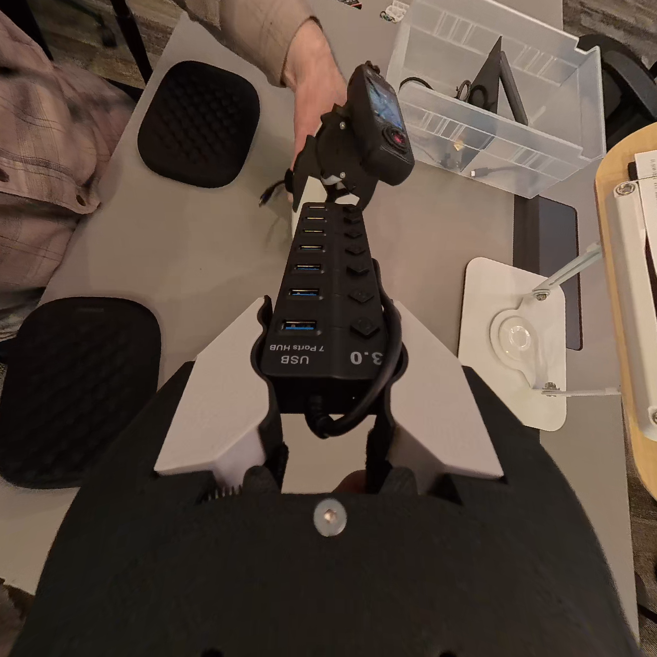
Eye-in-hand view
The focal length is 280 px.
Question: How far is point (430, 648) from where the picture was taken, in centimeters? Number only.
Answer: 3.7

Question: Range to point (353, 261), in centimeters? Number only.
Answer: 13.9

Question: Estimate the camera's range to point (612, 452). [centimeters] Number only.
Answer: 38.2

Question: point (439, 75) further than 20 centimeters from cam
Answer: yes

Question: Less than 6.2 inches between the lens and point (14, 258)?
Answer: no

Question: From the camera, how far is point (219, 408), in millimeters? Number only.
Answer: 75

